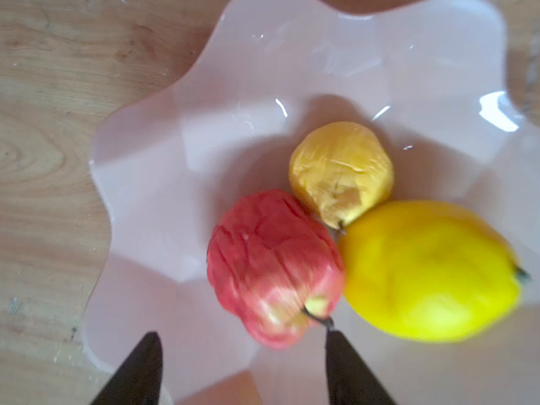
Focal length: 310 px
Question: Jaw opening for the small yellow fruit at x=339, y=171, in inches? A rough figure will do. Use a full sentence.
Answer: Width-wise, the small yellow fruit at x=339, y=171 comes in at 2 inches.

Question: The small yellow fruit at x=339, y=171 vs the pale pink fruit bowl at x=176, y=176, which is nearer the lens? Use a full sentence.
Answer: Of the small yellow fruit at x=339, y=171 and the pale pink fruit bowl at x=176, y=176, the one in front from the camera's view is the small yellow fruit.

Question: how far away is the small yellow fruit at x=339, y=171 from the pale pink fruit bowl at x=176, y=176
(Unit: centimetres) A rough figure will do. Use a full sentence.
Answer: The distance from the pale pink fruit bowl at x=176, y=176 to the small yellow fruit at x=339, y=171 is 9 centimetres.

